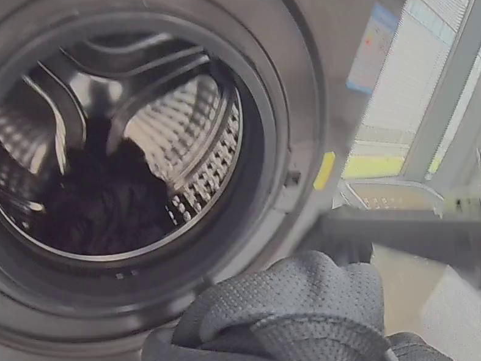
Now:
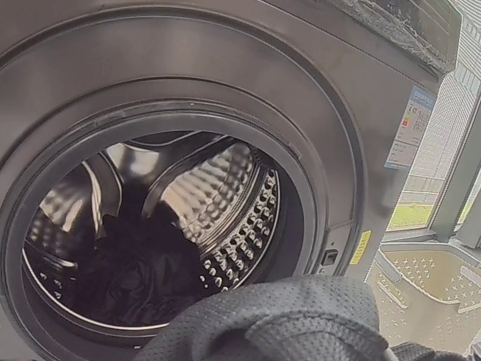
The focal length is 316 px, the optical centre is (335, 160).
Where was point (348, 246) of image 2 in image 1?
[312, 169]
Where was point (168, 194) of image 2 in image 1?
[134, 131]
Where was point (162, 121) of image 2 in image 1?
[115, 21]
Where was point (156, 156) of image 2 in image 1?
[120, 88]
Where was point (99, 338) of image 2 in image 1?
[64, 268]
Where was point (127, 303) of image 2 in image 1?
[92, 233]
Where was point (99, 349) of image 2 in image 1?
[63, 278]
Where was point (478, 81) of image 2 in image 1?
[453, 29]
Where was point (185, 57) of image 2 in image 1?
out of view
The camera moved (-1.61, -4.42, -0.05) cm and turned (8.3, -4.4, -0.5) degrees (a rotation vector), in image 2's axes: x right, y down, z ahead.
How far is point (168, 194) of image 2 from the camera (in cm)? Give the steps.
Match in image 1: (134, 131)
Lens distortion: too large to triangulate
Estimated depth ≈ 51.9 cm
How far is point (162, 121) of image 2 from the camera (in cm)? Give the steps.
Match in image 1: (115, 21)
Lens distortion: too large to triangulate
Estimated depth ≈ 21.4 cm
